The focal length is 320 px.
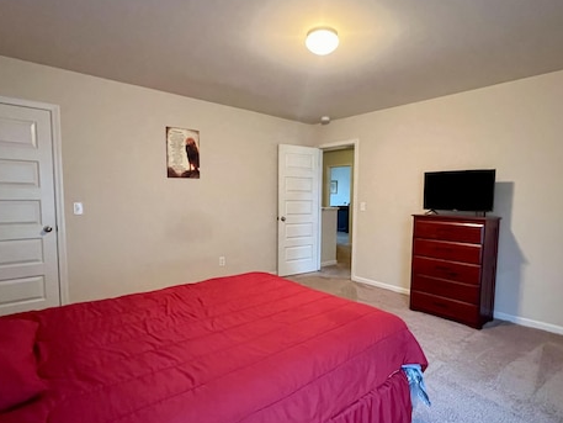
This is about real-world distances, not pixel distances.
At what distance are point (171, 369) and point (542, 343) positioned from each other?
3.05 m

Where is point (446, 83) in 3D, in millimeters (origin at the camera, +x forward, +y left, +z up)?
(3156, -1672, 1279)

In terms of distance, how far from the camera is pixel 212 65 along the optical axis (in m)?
2.94

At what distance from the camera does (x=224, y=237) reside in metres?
4.25

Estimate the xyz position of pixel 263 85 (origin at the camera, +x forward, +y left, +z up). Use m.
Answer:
(3.41, 0.18, 1.31)

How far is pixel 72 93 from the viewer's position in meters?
3.20

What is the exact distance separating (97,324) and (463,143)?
3666 millimetres

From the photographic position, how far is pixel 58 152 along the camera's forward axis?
10.3ft

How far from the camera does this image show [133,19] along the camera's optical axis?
7.30 feet

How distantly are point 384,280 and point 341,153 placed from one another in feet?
14.8

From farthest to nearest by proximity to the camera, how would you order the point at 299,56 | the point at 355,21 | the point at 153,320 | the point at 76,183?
the point at 76,183 → the point at 299,56 → the point at 355,21 → the point at 153,320

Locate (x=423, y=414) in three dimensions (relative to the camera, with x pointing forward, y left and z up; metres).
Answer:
(1.78, -0.84, -1.20)

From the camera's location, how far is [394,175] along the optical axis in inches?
161

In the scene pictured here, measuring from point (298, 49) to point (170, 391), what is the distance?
2463 mm

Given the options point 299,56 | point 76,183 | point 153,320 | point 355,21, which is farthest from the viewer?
point 76,183

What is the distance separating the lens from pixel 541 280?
9.36 ft

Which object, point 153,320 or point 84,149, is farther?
point 84,149

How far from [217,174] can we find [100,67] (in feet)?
5.30

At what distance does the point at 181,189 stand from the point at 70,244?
1243mm

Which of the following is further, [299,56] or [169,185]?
[169,185]

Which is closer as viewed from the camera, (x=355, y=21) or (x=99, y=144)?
(x=355, y=21)

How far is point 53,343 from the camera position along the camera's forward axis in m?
1.40

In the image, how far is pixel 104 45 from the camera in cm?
262
